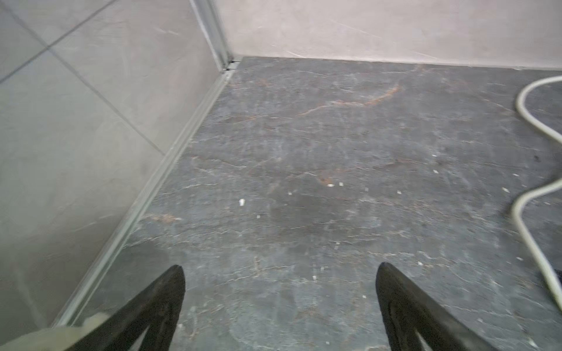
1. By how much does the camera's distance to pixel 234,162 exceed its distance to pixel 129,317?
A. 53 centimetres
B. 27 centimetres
B. 27 centimetres
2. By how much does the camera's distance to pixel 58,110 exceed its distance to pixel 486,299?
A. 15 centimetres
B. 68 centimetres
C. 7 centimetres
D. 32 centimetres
C. 7 centimetres
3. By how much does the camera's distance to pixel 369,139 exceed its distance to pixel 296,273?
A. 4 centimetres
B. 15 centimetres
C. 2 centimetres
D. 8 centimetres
D. 8 centimetres
